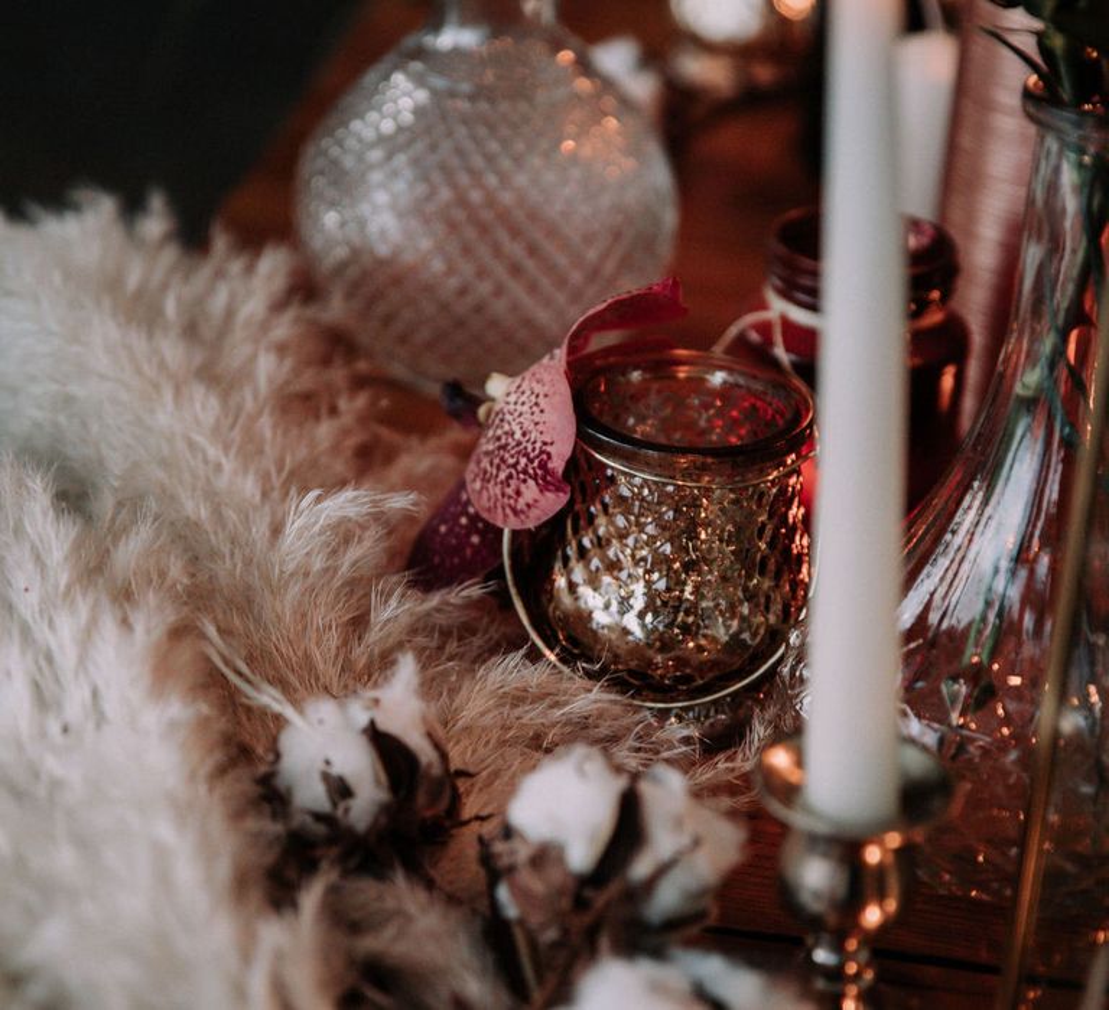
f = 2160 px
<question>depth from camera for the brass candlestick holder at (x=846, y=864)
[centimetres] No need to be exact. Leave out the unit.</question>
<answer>44</answer>
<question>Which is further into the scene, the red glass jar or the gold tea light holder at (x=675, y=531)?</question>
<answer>red glass jar</answer>
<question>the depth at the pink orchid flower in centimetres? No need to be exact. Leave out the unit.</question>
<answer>57</answer>
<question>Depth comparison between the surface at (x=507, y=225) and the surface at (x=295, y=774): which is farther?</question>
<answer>surface at (x=507, y=225)</answer>
